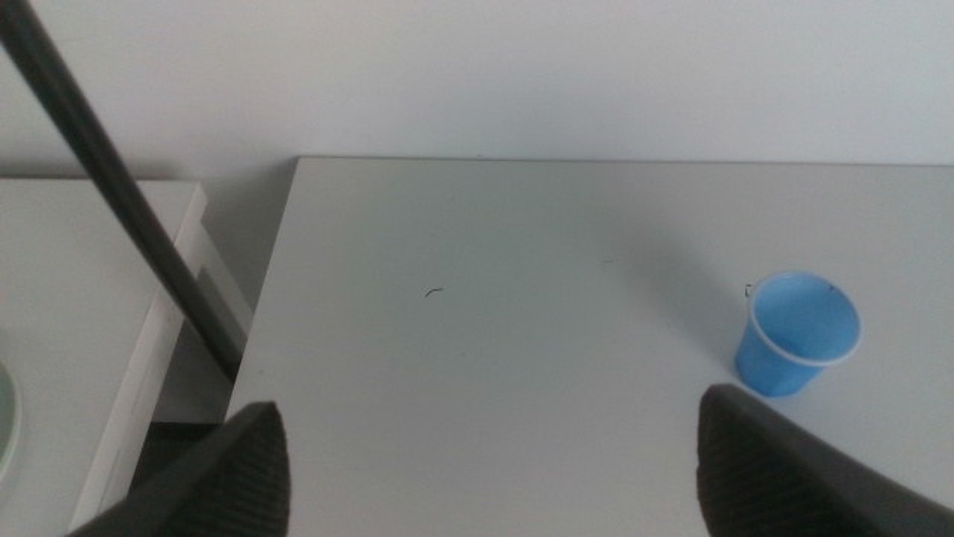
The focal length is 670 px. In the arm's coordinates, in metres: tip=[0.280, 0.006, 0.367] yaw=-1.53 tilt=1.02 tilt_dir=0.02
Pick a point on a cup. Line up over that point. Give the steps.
Cup: at (799, 331)
Where the gripper would land: below the image
Error right in the image ≈ 0.231 m
Error up in the image ≈ 0.206 m
Image right, in the arm's axes = (cos(yaw), sin(yaw)) = (cos(-1.53), sin(-1.53)) = (0.041, -0.999)
Image up, in the arm's axes = (-sin(yaw), cos(yaw)) = (0.999, 0.041)
Move = error right × image right + error up × image up = 0.231 × (0.041, -0.999) + 0.206 × (0.999, 0.041) = (0.215, -0.222) m
Target = tip + move = (0.280, 0.006) + (0.215, -0.222) = (0.495, -0.216) m
Distance to move = √(0.215² + (-0.222)²) = 0.309 m
Lined up before the move (within 0.02 m)? 0.309 ≥ 0.02, so no
